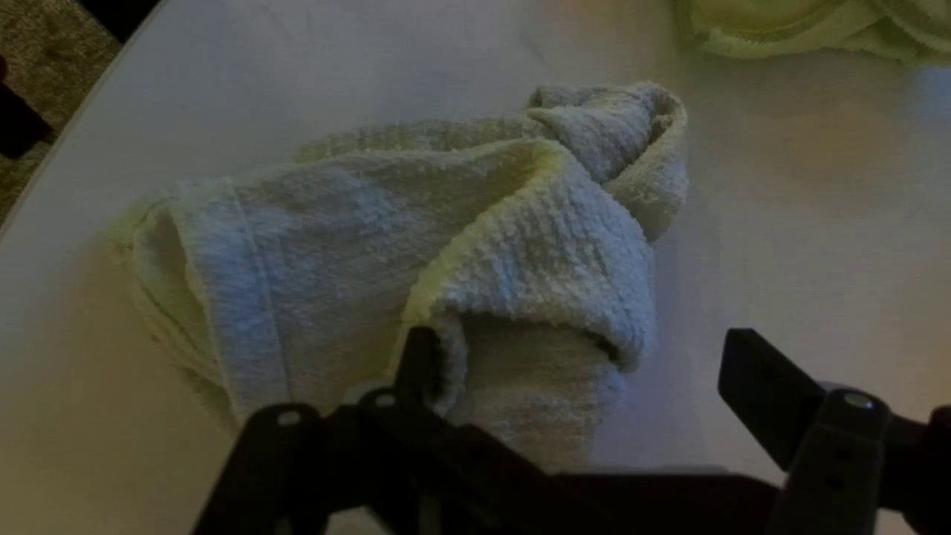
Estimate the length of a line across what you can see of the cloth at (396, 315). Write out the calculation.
Actual size: about 15.2 cm
Opposite edges: (184, 366), (651, 255)
Size in the image = sqrt((651 - 184)^2 + (366 - 255)^2) = 480 px
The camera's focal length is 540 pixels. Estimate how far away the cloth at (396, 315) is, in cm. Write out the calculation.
Depth = focal length * actual size / size in the image = 540 * 15.2 / 480 = 17.1 cm
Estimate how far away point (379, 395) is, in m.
0.115
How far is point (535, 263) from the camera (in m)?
0.151
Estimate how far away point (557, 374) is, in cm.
15.5
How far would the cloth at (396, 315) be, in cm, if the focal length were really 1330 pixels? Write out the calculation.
Depth = focal length * actual size / size in the image = 1330 * 15.2 / 480 = 42.1 cm
